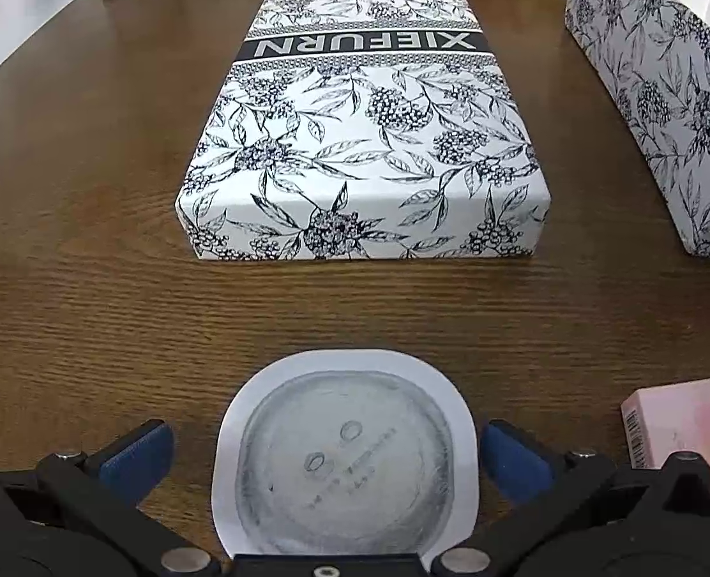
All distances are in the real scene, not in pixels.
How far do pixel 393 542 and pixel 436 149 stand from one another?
0.15m

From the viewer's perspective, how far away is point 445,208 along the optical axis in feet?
0.60

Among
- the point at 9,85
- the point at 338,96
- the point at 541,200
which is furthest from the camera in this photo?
the point at 9,85

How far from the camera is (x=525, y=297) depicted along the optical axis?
0.634 feet

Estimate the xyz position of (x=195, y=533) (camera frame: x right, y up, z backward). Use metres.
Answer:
(-0.056, -0.087, -0.145)

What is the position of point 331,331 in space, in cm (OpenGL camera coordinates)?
(-1.0, -1.7, -19.0)

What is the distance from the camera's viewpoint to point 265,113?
0.712 ft

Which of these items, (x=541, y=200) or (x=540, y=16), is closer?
(x=541, y=200)

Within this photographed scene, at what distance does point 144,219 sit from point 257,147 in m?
0.08

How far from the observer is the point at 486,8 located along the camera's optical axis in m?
0.37

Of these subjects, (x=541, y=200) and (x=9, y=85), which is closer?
(x=541, y=200)

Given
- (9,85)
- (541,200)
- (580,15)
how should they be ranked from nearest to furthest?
(541,200)
(580,15)
(9,85)

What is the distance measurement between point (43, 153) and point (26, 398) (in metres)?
0.21

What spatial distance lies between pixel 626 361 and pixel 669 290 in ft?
0.17

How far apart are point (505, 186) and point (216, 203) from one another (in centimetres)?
11.7

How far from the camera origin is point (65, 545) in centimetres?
5.2

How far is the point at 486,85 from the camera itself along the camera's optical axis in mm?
223

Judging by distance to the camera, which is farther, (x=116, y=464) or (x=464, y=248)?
(x=464, y=248)

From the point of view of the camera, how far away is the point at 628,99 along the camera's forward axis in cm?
25.0

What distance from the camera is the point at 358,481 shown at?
4.86 inches

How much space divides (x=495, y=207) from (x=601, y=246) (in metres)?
0.07

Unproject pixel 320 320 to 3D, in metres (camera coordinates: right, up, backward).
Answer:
(-0.014, -0.013, -0.194)

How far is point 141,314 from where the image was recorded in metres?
0.20
